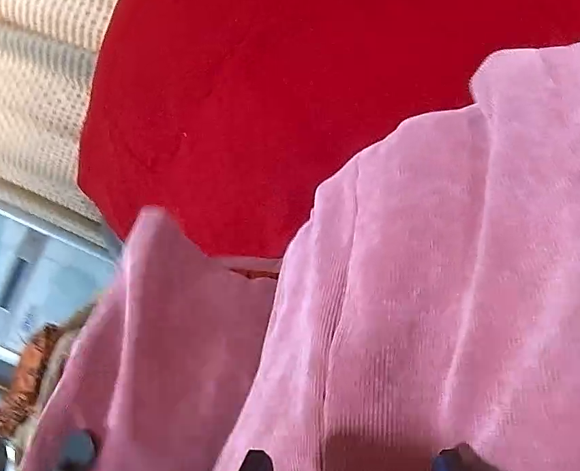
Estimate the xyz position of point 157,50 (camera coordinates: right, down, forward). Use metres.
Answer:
(-0.206, -0.295, 0.579)

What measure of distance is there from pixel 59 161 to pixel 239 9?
989mm

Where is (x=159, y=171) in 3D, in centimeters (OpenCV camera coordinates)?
(-22.7, -12.0, 70.2)

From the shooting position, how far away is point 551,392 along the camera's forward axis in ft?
0.282

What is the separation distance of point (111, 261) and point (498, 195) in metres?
1.497

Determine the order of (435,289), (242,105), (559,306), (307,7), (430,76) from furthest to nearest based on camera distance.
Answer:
(242,105) > (307,7) > (430,76) > (435,289) > (559,306)

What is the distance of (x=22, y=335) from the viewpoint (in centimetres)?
119.2

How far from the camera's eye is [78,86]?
0.971 metres

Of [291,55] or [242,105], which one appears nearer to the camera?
[291,55]

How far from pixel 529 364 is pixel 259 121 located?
17.69 inches

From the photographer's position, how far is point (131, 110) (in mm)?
690

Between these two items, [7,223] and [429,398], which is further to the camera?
[7,223]

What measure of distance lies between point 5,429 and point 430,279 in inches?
44.44

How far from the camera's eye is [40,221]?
1.350m

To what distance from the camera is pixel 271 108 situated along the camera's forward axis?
476 mm

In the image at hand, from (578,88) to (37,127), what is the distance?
131.9cm

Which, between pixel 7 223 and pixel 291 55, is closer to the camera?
pixel 291 55

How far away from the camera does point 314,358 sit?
15.7cm

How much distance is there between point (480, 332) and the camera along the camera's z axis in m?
0.118

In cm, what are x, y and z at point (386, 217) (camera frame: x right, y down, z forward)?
(4.1, -0.8, 17.6)

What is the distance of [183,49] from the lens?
1.767 feet

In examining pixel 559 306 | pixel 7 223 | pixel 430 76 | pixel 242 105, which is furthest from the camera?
pixel 7 223

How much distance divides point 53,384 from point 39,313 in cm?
52.8
